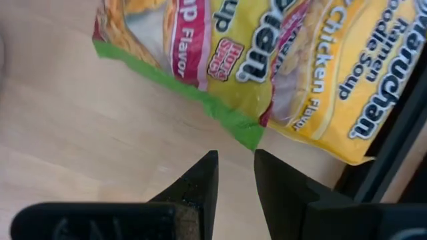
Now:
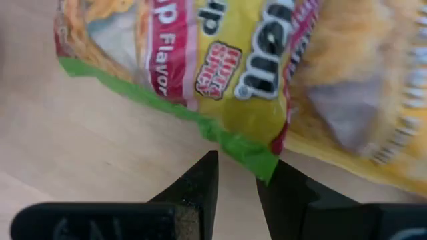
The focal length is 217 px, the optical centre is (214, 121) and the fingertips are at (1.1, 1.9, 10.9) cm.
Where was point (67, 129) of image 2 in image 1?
[78, 112]
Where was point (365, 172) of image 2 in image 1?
[290, 135]
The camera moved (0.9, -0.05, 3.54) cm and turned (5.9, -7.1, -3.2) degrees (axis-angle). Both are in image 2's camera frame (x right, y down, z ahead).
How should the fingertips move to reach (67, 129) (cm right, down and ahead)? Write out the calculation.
Match in image 1: (78, 112)
Lens distortion: small
Corrected for the turn = (78, 112) rotated by (-5.9, 7.1, 3.2) degrees = (113, 128)
Shift in x = 113 - 67 = 46 px
Pixels from centre = 113 - 214 = -101 px
Depth = (focal length * move right - pixels from centre * move ahead) / shift = (217 * 0.9 - (-101) * 3.54) / 46 = (195.3 - (-357.54)) / 46 = 552.84 / 46 = 12.0 cm
Right of the camera = (x - centre x) * depth / focal length = (67 - 214) * 12.0 / 217 = -8.1 cm
Down from the camera = (y - centre y) * depth / focal length = (129 - 121) * 12.0 / 217 = 0.4 cm
Offset = (right, down, depth) - fingertips = (-8.1, 0.4, 12.0) - (1.1, 1.9, 10.9) = (-9.2, -1.5, 1.1) cm
Between the fingers? no
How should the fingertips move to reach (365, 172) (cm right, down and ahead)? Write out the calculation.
Match in image 1: (290, 135)
Lens distortion: too large to triangulate
Depth ~ 9.0 cm
Right of the camera = (x - centre x) * depth / focal length = (365 - 214) * 9.0 / 217 = 6.3 cm
Down from the camera = (y - centre y) * depth / focal length = (172 - 121) * 9.0 / 217 = 2.1 cm
Offset = (right, down, depth) - fingertips = (6.3, 2.1, 9.0) - (1.1, 1.9, 10.9) = (5.2, 0.2, -1.9) cm
Between the fingers? no
